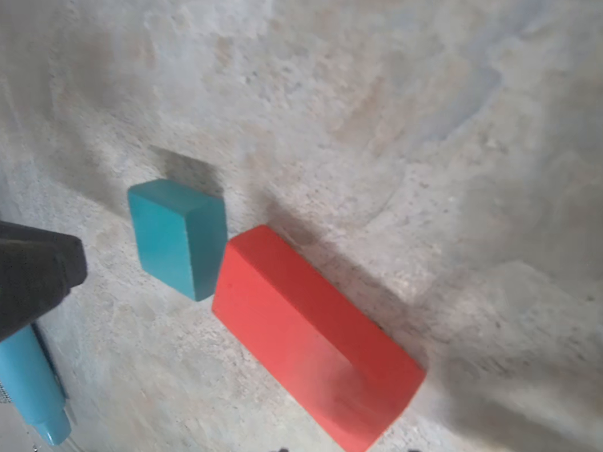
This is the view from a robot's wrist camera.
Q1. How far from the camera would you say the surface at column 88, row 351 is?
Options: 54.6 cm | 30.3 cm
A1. 30.3 cm

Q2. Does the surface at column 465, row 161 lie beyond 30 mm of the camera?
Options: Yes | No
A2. Yes

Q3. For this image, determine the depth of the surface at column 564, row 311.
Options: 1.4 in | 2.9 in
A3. 2.9 in

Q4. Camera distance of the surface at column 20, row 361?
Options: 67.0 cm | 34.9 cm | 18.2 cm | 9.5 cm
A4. 34.9 cm

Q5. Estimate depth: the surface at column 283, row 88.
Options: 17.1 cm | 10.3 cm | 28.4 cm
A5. 10.3 cm

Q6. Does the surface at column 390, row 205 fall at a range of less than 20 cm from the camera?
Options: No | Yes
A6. Yes

